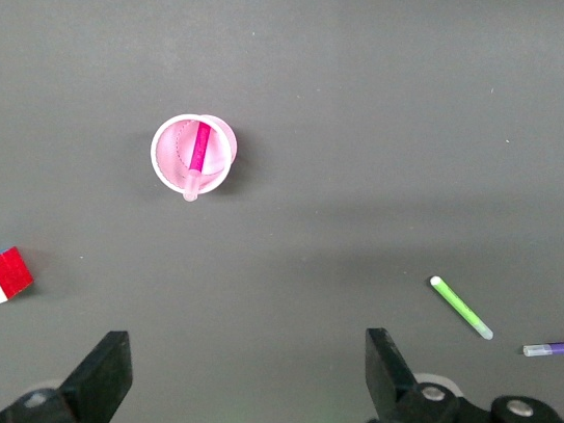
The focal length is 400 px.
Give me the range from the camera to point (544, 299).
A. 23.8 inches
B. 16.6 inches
A. 23.8 inches

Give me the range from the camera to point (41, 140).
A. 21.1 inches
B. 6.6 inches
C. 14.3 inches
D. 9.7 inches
A. 21.1 inches

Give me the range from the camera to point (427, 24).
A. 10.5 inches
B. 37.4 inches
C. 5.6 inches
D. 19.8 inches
D. 19.8 inches

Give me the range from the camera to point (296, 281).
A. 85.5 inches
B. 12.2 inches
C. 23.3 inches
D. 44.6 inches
C. 23.3 inches

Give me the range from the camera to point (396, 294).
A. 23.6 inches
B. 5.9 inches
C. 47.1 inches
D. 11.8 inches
A. 23.6 inches

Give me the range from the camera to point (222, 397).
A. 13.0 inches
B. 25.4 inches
B. 25.4 inches

